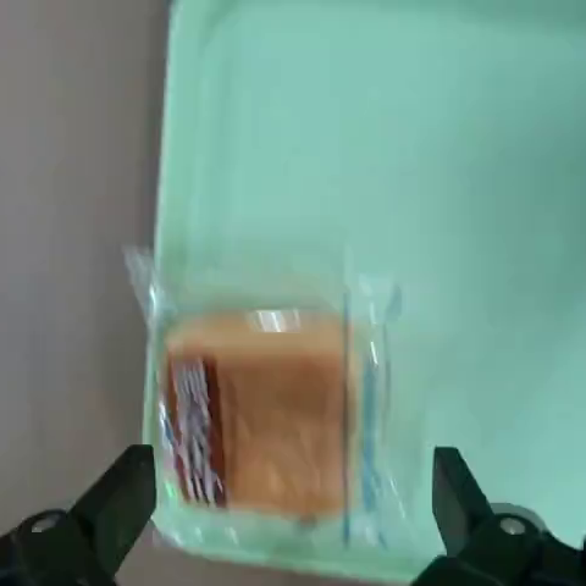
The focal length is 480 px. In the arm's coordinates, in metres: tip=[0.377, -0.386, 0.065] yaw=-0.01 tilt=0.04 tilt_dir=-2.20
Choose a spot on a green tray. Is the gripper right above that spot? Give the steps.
Green tray: pixel (506, 153)
Spot straight below the gripper: (301, 430)
Gap right in the image: about 0.083 m
Gap up in the image: about 0.104 m
Image right, in the arm's axes = (cos(yaw), sin(yaw)) = (cos(-0.01), sin(-0.01)) = (1.000, -0.010)
Image up, in the arm's axes = (-sin(yaw), cos(yaw)) = (0.010, 1.000)
Move = gap right * image right + gap up * image up = 0.083 * (1.000, -0.010) + 0.104 * (0.010, 1.000) = (0.084, 0.103) m
New position = tip + move = (0.377, -0.386) + (0.084, 0.103) = (0.461, -0.283) m
Distance to move = sqrt(0.084^2 + 0.103^2) = 0.133 m
Lined up (within 0.02 m)? 0.133 >= 0.02, so no
